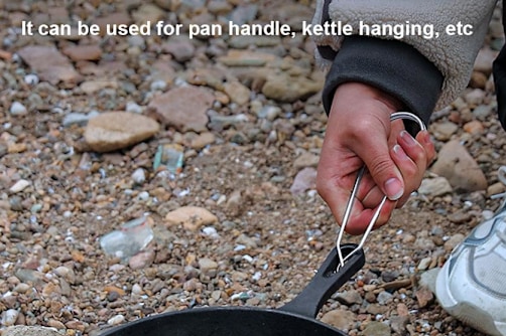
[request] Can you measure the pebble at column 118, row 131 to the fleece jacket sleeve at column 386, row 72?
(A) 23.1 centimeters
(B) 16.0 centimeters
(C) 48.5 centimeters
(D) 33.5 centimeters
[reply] C
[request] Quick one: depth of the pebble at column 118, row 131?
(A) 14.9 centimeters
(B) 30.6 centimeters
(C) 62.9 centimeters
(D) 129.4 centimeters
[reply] D
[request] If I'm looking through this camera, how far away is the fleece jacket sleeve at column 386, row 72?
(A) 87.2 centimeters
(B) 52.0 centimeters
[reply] A
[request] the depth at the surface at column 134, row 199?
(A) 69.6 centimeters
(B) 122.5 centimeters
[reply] B
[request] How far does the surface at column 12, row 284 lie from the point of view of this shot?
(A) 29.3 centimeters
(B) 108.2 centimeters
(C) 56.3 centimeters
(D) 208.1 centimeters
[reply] B
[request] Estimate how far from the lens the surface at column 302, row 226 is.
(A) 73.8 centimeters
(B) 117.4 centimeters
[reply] B
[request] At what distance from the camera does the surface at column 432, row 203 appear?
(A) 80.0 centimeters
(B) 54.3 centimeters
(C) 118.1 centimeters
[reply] C
